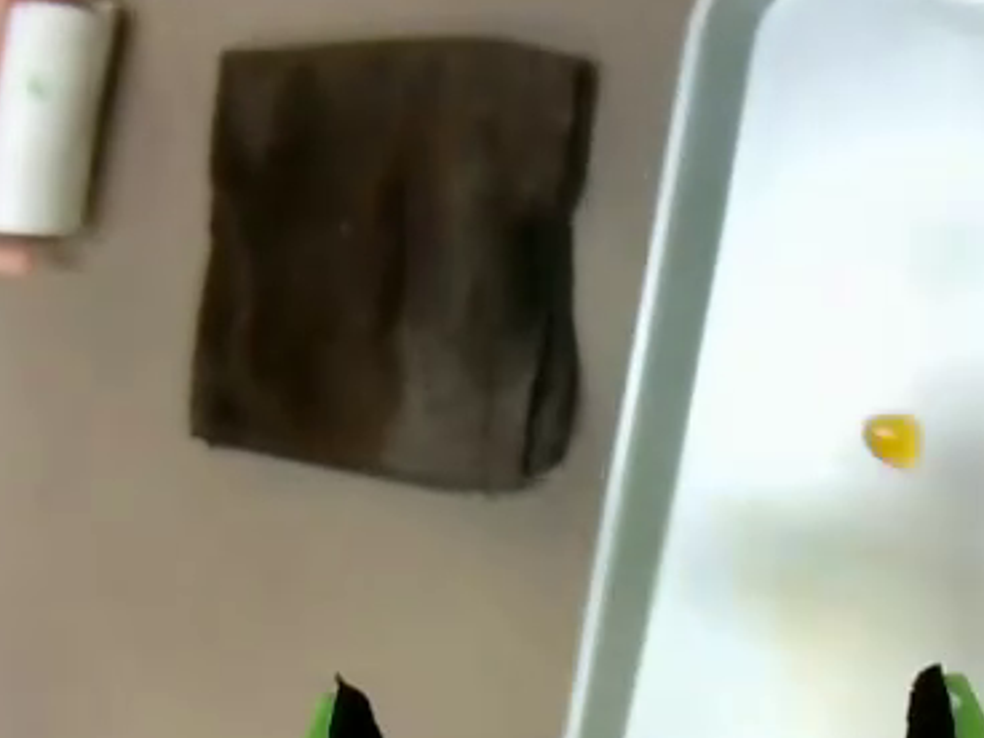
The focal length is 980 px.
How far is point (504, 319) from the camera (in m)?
0.336
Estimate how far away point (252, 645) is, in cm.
40.3
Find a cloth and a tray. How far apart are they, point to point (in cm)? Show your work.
Cloth: pixel (386, 324), depth ≈ 35.3 cm
Tray: pixel (974, 151), depth ≈ 29.4 cm
Offset in the image plane ≈ 20.7 cm
Depth offset = 35.3 − 29.4 = 5.9 cm
Total distance = √(offset in the image plane² + depth offset²) = √(20.7² + 5.9²) = 21.5 cm
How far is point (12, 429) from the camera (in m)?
0.444
